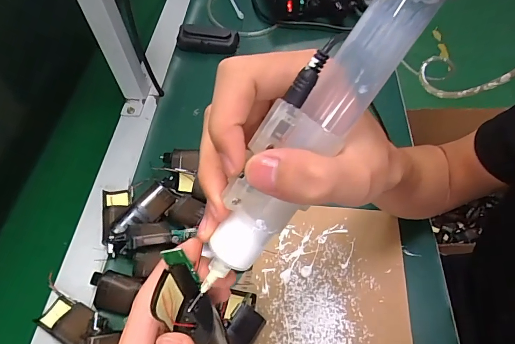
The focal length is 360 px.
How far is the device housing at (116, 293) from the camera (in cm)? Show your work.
Edge pixels: (90, 279), (137, 293)
True size ~ 5.2 cm
Size in pixels = sqrt((137 - 90)**2 + (293 - 279)**2) = 49 px
Depth = focal length * true size / size in pixels = 360 * 5.2 / 49 = 38.2 cm
